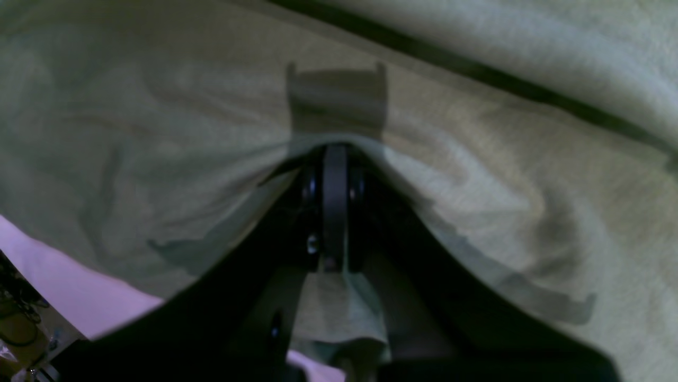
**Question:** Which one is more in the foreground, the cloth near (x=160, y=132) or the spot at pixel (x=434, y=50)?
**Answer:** The spot at pixel (x=434, y=50).

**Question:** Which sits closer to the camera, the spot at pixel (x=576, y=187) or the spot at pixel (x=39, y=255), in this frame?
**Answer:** The spot at pixel (x=576, y=187).

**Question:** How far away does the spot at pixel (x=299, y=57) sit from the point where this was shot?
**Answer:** 10.2 cm.

